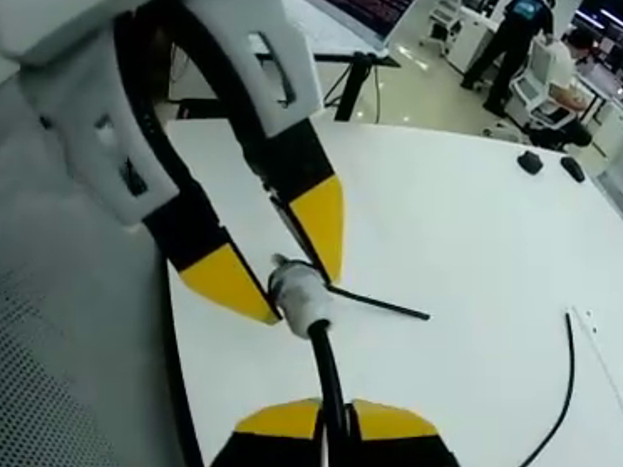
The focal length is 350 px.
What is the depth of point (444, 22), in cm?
364.8
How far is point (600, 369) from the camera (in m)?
0.422
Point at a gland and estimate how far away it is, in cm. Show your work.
Location: (295, 292)
Edge pixels: (277, 307), (321, 277)
Size in the image = √((321 − 277)² + (307 − 277)²) = 53 px
True size ≈ 2.0 cm
Depth = focal length × true size / size in the image = 350 × 2.0 / 53 = 13.2 cm
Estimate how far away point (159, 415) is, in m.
0.245
